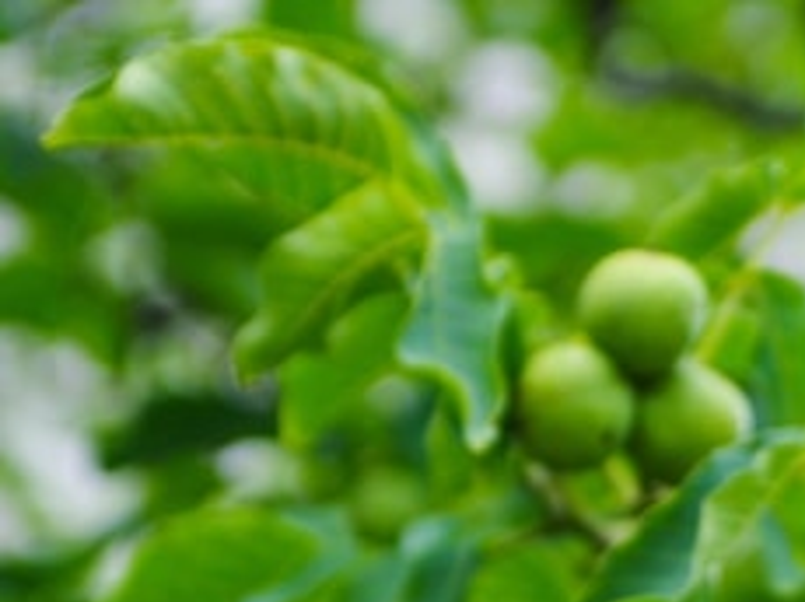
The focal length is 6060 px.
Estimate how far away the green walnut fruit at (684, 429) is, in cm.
199.3
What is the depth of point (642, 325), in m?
1.969
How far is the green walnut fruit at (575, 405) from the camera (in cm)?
196.8
